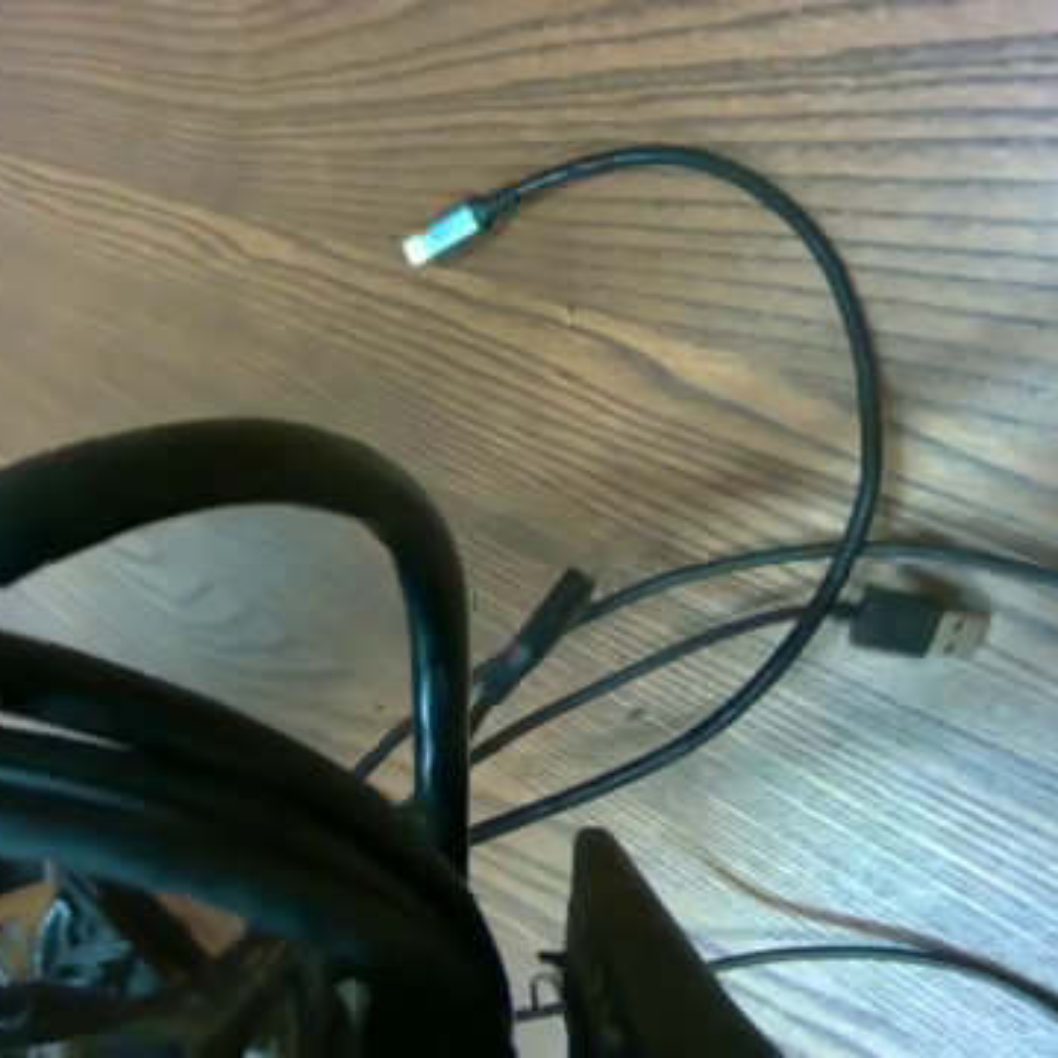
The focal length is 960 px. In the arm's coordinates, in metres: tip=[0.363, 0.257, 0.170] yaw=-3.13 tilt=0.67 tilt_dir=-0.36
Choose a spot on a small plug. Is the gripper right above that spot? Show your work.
Small plug: pixel (903, 627)
Spot straight below the gripper: (946, 555)
Gap right in the picture ~ -0.007 m
Gap up in the picture ~ -0.019 m
Picture right, in the arm's axes = (cos(yaw), sin(yaw)) = (cos(-3.13), sin(-3.13)) = (-1.000, -0.012)
Picture up, in the arm's axes = (-sin(yaw), cos(yaw)) = (0.012, -1.000)
Move = gap right * picture right + gap up * picture up = -0.007 * (-1.000, -0.012) + (-0.019) * (0.012, -1.000) = (0.007, 0.019) m
Target = tip + move = (0.363, 0.257) + (0.007, 0.019) = (0.370, 0.276) m
Length of the move = sqrt(0.007**2 + 0.019**2) = 0.02025 m
Lined up (within 0.02 m)? 0.02025 >= 0.02, so no
